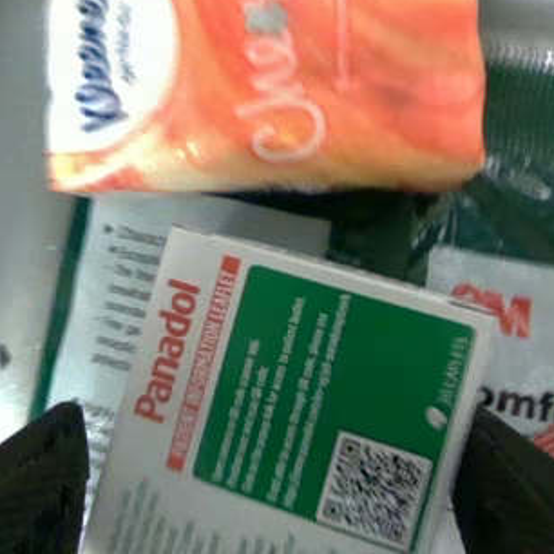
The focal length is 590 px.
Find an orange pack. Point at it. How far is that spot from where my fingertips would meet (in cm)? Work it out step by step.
Where the fingertips would meet: pixel (257, 436), depth ≈ 9.5 cm
Orange pack: pixel (268, 64), depth ≈ 9.4 cm
Ahead = object depth − fingertip depth = 9.4 − 9.5 = -0.1 cm
Right of the fingertips ≈ 0.2 cm
Down from the fingertips ≈ -6.0 cm
Straight-line distance = √(ahead² + right² + down²) = √((-0.1)² + 0.2² + (-6.0)²) = 6.0 cm
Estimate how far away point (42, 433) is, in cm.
8.3
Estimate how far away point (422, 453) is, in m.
0.080
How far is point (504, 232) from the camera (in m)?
0.114
